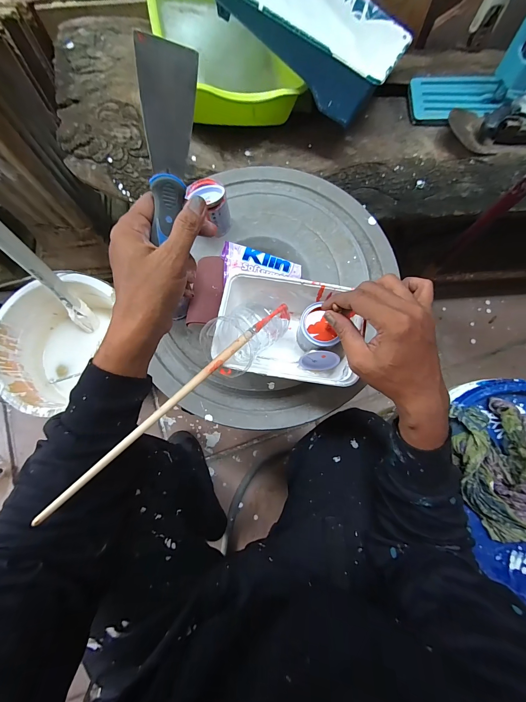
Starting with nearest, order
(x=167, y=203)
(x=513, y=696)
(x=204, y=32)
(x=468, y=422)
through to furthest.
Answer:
(x=513, y=696)
(x=167, y=203)
(x=468, y=422)
(x=204, y=32)

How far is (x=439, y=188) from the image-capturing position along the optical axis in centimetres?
58.0

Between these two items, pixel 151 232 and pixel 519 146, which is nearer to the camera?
pixel 151 232

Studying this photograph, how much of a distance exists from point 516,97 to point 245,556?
0.96m

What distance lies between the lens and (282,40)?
447 mm

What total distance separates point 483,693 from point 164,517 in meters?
0.32

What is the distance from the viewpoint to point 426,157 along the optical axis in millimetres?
566

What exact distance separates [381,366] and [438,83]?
699mm

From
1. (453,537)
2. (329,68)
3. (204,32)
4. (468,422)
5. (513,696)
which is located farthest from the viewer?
(204,32)

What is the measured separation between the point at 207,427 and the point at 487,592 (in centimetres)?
62.7

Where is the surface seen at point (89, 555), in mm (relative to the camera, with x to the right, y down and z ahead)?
(-155, 183, 256)

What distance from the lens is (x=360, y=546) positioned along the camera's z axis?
14.96 inches

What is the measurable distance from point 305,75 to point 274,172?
16.3cm

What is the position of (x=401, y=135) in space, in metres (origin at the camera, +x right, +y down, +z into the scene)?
(0.282, -0.438, 0.584)

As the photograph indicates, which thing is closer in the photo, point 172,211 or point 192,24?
point 172,211

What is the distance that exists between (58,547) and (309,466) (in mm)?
326

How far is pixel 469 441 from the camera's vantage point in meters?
0.38

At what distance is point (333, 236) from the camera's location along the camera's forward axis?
17.60 inches

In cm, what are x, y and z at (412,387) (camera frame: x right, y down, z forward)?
(14.2, 3.5, 27.2)

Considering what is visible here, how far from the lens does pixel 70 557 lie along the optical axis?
0.24 meters

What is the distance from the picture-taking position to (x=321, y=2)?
1.781 ft

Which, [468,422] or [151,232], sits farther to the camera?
[468,422]

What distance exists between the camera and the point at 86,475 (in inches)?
9.29
